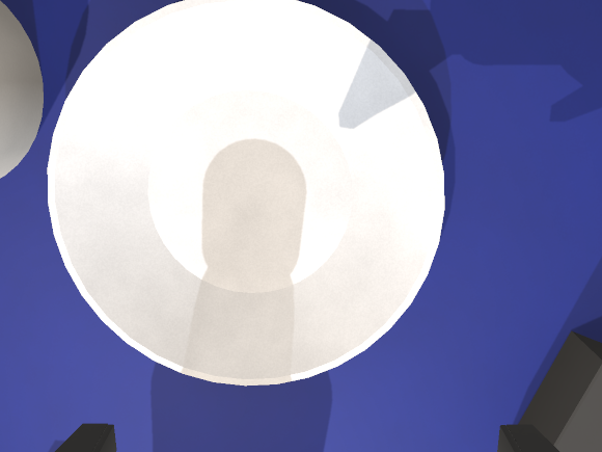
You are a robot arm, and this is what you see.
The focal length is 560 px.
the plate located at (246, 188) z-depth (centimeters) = 23.8
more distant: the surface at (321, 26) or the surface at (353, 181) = surface at (353, 181)
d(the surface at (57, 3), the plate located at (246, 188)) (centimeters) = 10.6
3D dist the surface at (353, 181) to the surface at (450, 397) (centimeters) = 11.3
